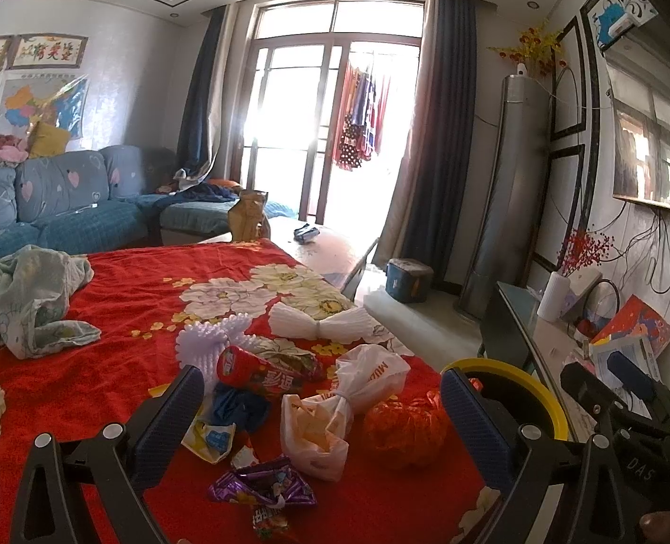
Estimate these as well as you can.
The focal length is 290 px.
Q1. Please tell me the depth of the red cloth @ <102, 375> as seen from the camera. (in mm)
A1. 235 mm.

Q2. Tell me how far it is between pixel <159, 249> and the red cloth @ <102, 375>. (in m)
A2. 0.497 m.

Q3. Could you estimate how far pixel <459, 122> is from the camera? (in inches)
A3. 71.8 in.

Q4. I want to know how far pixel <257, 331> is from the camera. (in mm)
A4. 392 mm.

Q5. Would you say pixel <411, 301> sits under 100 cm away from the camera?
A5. No.

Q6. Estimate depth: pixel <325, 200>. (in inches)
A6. 104.9 in.

